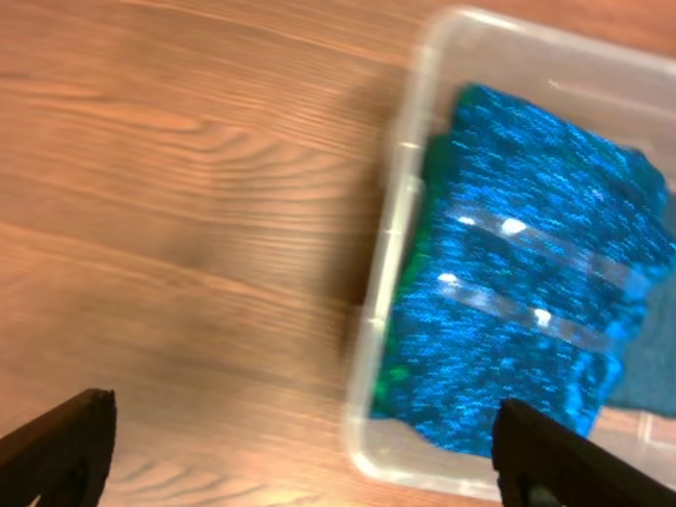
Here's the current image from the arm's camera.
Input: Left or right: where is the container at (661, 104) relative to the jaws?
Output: Right
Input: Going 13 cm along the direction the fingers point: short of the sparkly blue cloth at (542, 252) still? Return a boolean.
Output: True
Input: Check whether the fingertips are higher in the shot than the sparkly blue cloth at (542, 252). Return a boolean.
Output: False
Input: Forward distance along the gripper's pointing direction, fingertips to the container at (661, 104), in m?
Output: 0.245 m
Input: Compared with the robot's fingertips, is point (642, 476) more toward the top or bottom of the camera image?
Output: Bottom
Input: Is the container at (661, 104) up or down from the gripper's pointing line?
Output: Up
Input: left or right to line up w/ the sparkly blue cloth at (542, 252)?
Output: Right
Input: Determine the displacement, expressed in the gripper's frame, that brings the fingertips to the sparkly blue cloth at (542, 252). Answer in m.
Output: Right by 0.144 m, down by 0.046 m, forward by 0.174 m
